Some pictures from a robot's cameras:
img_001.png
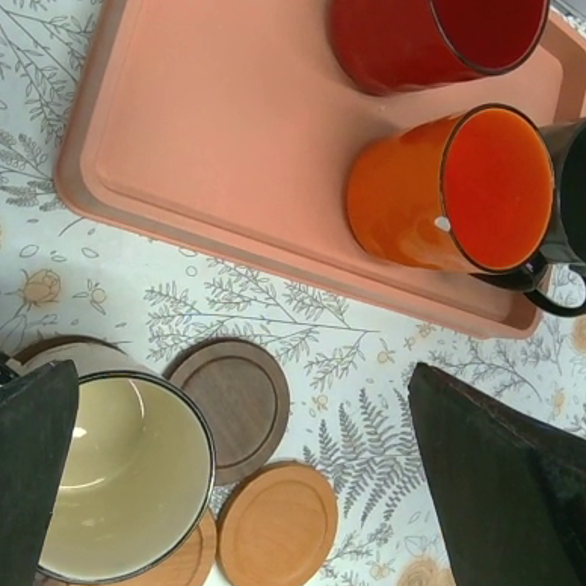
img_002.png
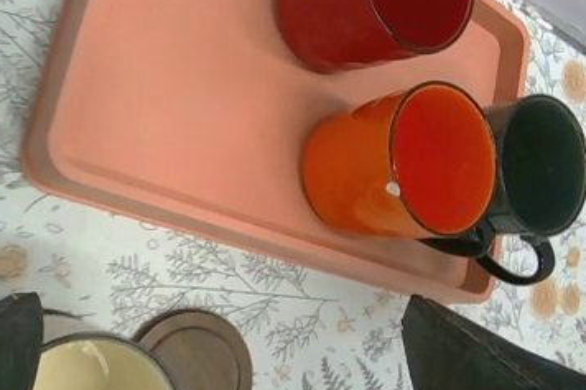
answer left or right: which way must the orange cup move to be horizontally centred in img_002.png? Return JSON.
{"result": "left"}

